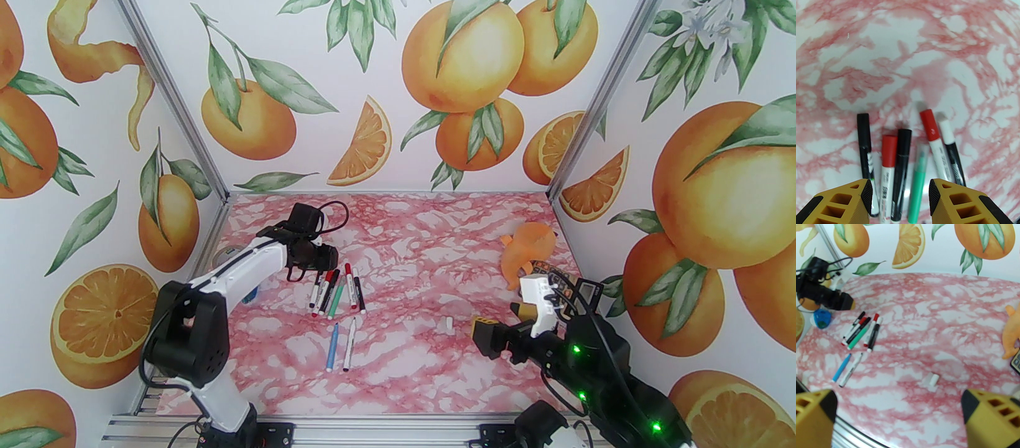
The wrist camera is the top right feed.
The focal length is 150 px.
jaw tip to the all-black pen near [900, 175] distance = 8 centimetres
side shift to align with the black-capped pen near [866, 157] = left 3 centimetres
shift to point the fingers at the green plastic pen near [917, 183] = right 3 centimetres, down 8 centimetres
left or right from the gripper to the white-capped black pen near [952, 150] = right
